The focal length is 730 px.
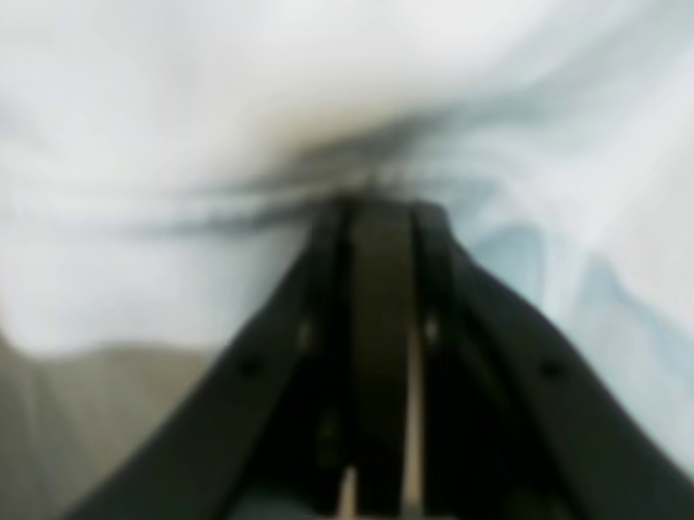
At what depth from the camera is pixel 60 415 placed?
0.379m

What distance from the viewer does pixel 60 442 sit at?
38.5 cm

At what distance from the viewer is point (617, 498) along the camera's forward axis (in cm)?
6.2

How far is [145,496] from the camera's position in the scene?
66 millimetres

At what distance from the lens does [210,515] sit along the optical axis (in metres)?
0.063
